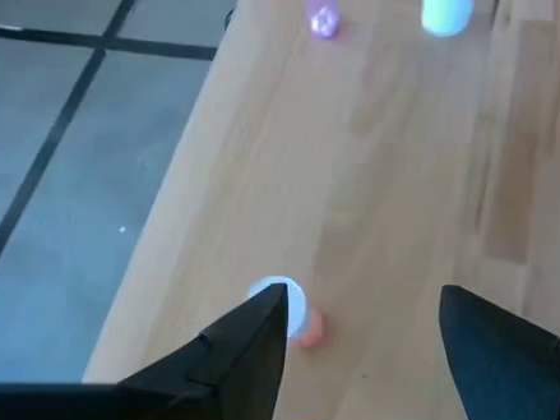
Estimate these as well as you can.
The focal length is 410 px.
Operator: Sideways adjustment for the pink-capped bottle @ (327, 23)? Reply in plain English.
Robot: To be in line with the pink-capped bottle @ (327, 23), the fingertips should slide 16 mm left.
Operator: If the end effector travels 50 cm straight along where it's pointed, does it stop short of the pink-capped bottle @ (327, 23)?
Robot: No.
